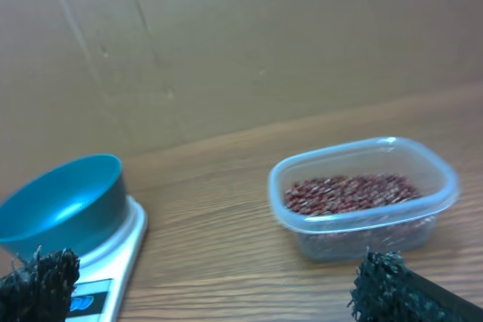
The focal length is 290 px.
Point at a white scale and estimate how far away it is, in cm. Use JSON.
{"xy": [106, 264], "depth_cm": 33.8}
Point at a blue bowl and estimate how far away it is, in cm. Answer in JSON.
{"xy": [38, 211], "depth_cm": 40.9}
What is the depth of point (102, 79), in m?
0.60
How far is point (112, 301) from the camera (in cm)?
29.7
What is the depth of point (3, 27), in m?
0.56
